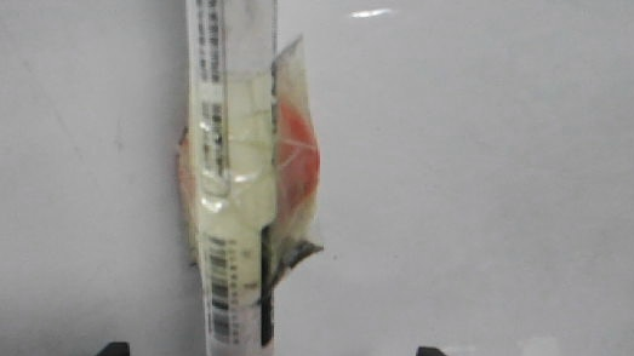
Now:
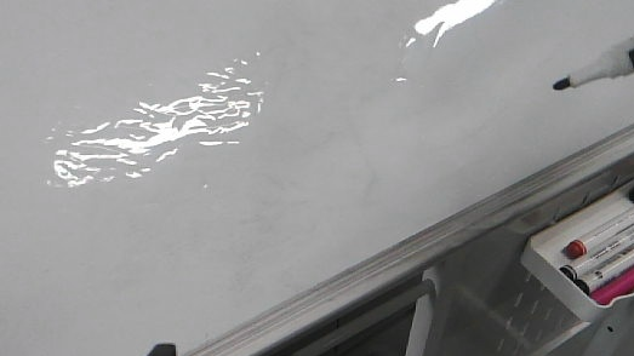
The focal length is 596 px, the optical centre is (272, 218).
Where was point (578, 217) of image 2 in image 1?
out of view
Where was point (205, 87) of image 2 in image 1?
out of view
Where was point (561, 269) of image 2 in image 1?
out of view
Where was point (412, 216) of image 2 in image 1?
out of view
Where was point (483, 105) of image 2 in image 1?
out of view
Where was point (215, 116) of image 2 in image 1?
out of view
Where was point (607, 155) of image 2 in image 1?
out of view
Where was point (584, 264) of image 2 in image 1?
out of view
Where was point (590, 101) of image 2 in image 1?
out of view
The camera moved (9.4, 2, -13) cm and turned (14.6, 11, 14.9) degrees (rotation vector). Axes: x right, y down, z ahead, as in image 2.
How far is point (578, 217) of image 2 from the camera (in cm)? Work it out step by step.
In image 1: out of view, so can't triangulate
Estimated depth ≈ 55.4 cm
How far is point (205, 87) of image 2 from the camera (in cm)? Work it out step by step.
In image 1: out of view, so can't triangulate
Estimated depth ≈ 29.5 cm
